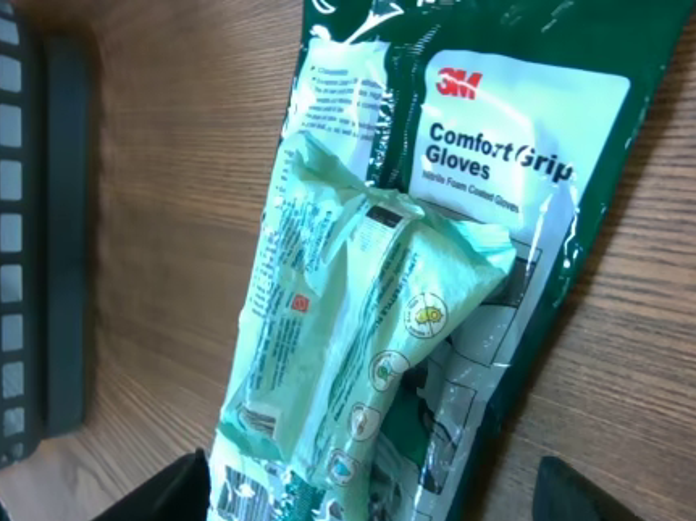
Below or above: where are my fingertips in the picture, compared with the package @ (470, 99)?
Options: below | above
below

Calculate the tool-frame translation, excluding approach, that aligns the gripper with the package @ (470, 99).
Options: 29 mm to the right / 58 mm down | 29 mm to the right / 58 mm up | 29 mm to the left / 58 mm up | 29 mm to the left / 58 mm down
29 mm to the right / 58 mm up

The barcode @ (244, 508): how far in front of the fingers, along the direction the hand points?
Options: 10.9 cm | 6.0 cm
10.9 cm

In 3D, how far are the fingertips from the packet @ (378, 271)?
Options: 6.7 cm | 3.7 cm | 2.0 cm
6.7 cm

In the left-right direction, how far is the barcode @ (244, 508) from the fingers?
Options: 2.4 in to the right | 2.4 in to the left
2.4 in to the left

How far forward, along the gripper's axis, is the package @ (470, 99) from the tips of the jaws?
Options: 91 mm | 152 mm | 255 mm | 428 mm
91 mm

